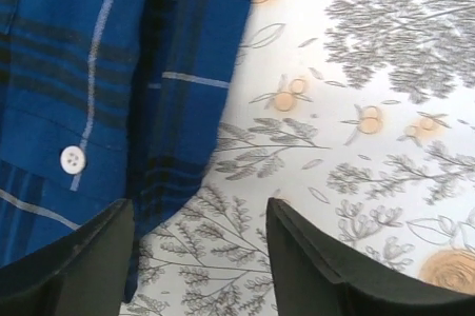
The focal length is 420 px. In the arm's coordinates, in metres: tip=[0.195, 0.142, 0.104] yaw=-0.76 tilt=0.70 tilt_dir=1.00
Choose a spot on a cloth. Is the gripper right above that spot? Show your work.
Cloth: at (86, 115)
Spot straight below the gripper: (226, 160)
Error right in the image ~ -0.054 m
Error up in the image ~ 0.031 m
Image right, in the arm's axes = (cos(yaw), sin(yaw)) = (cos(-0.76), sin(-0.76)) = (0.725, -0.689)
Image up, in the arm's axes = (-sin(yaw), cos(yaw)) = (0.689, 0.725)
Move = error right * image right + error up * image up = -0.054 * (0.725, -0.689) + 0.031 * (0.689, 0.725) = (-0.018, 0.060) m
Goal = tip + move = (0.195, 0.142) + (-0.018, 0.060) = (0.177, 0.202) m
Length of the move = sqrt((-0.018)**2 + 0.060**2) = 0.063 m
Lined up (within 0.02 m)? 0.063 >= 0.02, so no
